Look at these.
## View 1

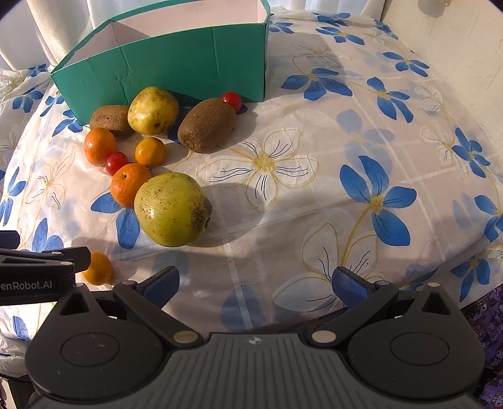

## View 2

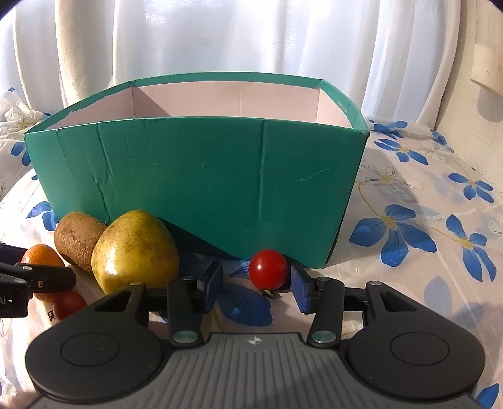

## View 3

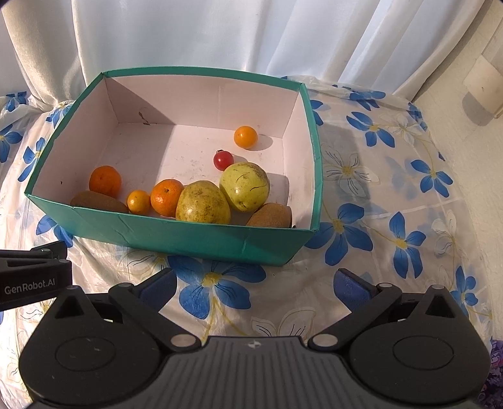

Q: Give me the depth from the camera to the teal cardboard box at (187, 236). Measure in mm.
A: approx. 194 mm
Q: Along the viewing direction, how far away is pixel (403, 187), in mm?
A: approx. 358 mm
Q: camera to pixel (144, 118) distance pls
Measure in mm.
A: approx. 339 mm
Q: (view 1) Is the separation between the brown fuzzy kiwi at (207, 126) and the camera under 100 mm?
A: no
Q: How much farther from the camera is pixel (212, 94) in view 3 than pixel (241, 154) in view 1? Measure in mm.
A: 68 mm
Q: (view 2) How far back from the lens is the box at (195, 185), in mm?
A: approx. 134 mm
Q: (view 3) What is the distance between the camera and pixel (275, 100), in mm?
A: approx. 303 mm
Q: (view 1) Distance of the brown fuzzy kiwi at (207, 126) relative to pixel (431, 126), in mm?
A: approx. 329 mm
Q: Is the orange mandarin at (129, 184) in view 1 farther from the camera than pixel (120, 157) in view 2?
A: yes
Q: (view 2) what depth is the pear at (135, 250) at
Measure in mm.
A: approx. 115 mm
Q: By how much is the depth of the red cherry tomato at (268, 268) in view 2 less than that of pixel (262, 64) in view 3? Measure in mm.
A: 249 mm
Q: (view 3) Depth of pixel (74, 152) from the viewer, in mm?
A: approx. 242 mm
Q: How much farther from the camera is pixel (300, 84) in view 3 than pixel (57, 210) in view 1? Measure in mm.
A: 64 mm
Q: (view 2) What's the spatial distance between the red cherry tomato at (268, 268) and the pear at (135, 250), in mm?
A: approx. 81 mm
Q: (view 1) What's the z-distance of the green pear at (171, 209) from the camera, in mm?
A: approx. 155 mm
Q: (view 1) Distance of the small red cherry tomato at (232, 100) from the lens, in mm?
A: approx. 246 mm
